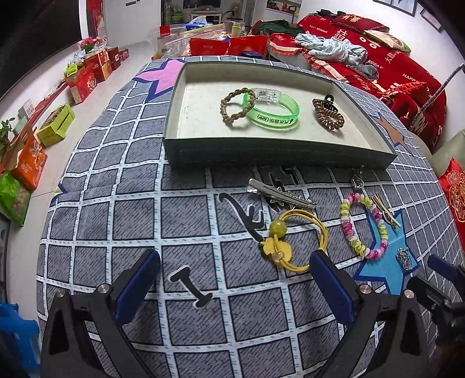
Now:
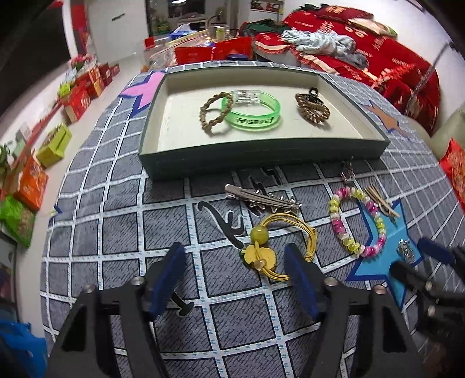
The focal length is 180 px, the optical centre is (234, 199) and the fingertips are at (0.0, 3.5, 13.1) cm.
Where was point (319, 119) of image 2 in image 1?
[333, 126]
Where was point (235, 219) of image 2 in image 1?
[256, 213]
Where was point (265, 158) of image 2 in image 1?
[284, 157]
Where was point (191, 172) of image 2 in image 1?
[213, 162]
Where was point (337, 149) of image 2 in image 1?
[349, 156]
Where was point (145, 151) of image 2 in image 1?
[168, 135]
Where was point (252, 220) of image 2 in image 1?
[271, 215]
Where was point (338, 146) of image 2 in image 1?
[349, 154]
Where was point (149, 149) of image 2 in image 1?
[171, 135]
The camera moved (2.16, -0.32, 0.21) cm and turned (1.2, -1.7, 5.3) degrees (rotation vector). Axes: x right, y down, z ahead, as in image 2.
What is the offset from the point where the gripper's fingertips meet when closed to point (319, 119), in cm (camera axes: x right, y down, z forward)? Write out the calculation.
Match in image 1: (333, 126)
Lens distortion: too large to triangulate
Depth by eye ≈ 20.2 cm
Right of the camera ≈ 11.2 cm
Down from the camera ≈ -10.5 cm
From the fingertips = (right, down, depth) - fingertips = (11.2, -10.5, 20.2) - (0.0, 3.5, 13.1) = (11.2, -14.0, 7.1) cm
Would the fingertips close on that exact spot? no
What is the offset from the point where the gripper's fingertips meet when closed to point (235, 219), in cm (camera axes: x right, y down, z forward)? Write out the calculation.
Match in image 1: (256, 213)
Lens distortion: small
Without the rotation = (256, 213) rotated by (-1.2, 1.7, -5.3) degrees = (263, 215)
Shift in x = 263 - 235 = 28 px
Pixels from centre = 263 - 234 = 29 px
Depth = (focal length × move right - pixels from centre × move ahead) / shift = (180 × 2.16 - 29 × 0.21) / 28 = (388.8 - 6.09) / 28 = 382.71 / 28 = 13.7 cm
Right of the camera = (x - centre x) × depth / focal length = (235 - 234) × 13.7 / 180 = 0.1 cm
Down from the camera = (y - centre y) × depth / focal length = (219 - 199) × 13.7 / 180 = 1.5 cm
From the fingertips = (right, down, depth) - fingertips = (0.1, 1.5, 13.7) - (0.0, 3.5, 13.1) = (0.1, -2.0, 0.6) cm
Would the fingertips close on that exact spot? maybe
